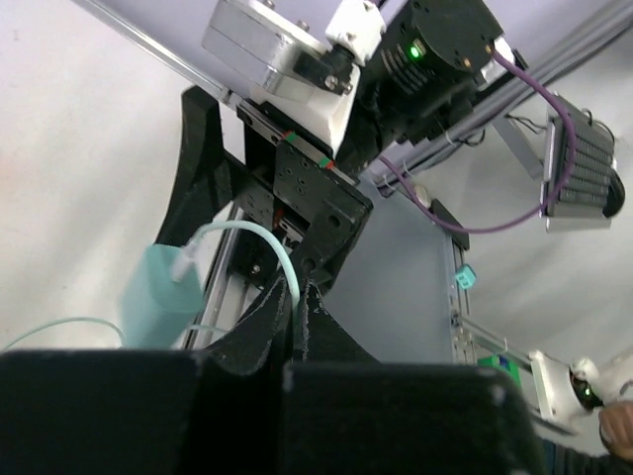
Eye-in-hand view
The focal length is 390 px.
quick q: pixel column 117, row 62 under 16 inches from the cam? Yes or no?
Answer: no
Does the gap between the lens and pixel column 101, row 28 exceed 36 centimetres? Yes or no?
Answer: yes
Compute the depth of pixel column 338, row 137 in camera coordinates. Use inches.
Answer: That's 8.0 inches.
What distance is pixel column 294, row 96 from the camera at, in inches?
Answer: Estimated at 7.1 inches.
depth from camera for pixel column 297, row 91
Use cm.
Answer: Looks like 18.0 centimetres.
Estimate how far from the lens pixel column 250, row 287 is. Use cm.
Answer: Depth: 54.1 centimetres.
